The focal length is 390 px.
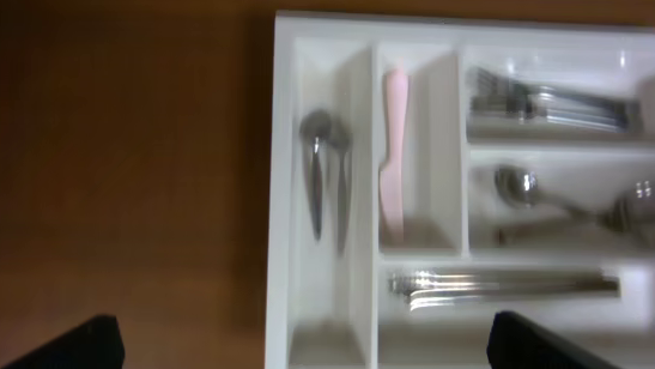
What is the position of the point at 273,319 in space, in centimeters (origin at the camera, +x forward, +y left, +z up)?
(32.5, 4.6, -11.5)

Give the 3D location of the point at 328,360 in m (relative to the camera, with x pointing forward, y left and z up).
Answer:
(0.339, -0.001, -0.155)

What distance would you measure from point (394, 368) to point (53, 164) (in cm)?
38.0

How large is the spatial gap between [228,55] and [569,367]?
0.40 metres

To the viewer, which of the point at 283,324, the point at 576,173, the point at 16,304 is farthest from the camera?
the point at 576,173

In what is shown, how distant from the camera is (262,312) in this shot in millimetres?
373

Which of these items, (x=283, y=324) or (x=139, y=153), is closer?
(x=283, y=324)

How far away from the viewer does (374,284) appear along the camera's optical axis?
0.34 metres

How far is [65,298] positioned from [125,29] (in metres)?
0.28

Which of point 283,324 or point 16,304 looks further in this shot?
point 16,304

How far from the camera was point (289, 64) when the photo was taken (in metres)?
0.36

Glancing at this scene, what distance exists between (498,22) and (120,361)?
47.5cm

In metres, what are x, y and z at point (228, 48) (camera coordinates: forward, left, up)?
(0.406, 0.105, 0.142)

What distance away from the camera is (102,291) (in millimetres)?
361

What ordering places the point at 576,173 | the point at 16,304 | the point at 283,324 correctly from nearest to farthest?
the point at 283,324, the point at 16,304, the point at 576,173

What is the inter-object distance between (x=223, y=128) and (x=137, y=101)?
0.305ft

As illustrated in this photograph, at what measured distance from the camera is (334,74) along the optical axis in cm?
41.0

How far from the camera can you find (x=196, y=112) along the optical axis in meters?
0.39

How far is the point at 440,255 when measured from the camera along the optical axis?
35.0 cm

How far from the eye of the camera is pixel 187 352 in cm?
36.1

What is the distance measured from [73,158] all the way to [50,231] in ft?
0.25

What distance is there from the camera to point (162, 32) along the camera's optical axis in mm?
402
